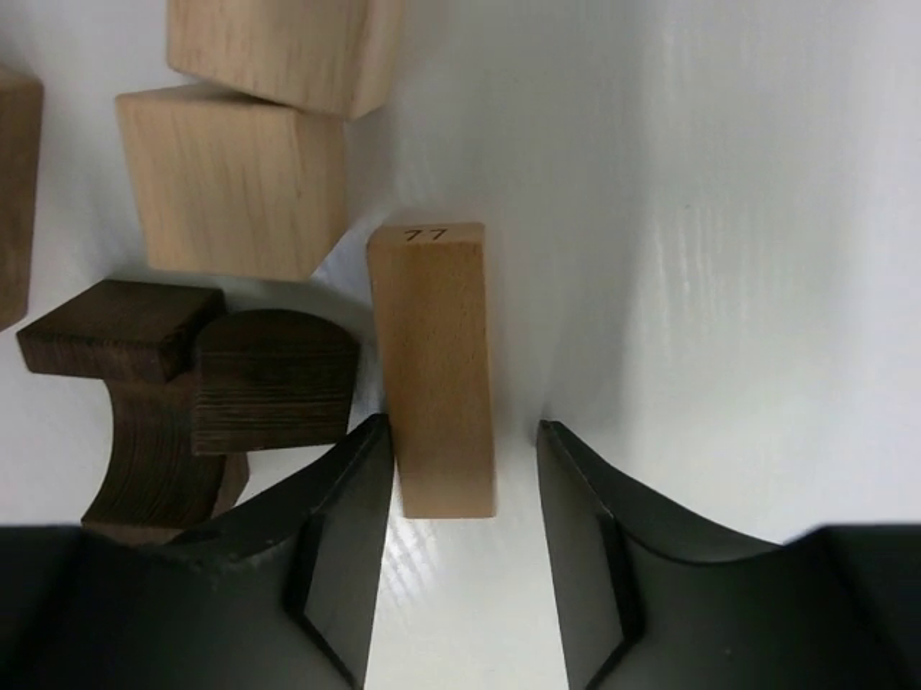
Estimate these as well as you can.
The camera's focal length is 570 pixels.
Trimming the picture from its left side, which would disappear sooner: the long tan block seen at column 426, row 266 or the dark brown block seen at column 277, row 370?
the dark brown block
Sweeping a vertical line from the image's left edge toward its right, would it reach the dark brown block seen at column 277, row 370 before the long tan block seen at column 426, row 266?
yes
